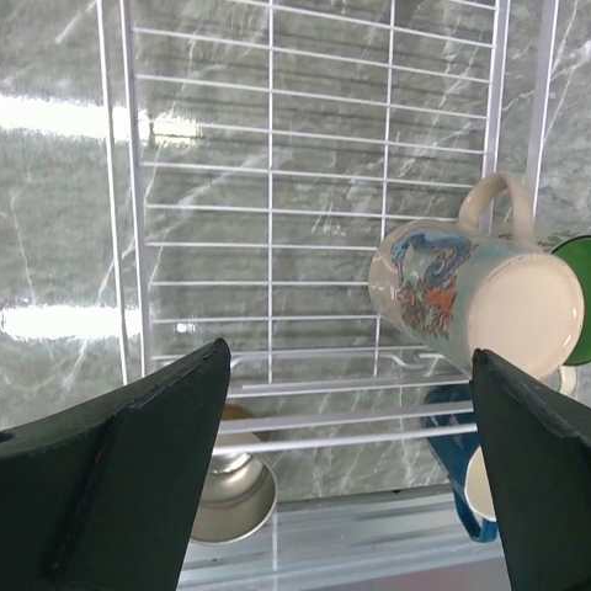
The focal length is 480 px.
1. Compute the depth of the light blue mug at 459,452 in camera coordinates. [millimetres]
373 millimeters.
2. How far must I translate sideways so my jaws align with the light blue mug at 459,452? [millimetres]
75 millimeters right.
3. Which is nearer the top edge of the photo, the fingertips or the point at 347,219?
The point at 347,219.
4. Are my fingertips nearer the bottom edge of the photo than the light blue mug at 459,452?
No.
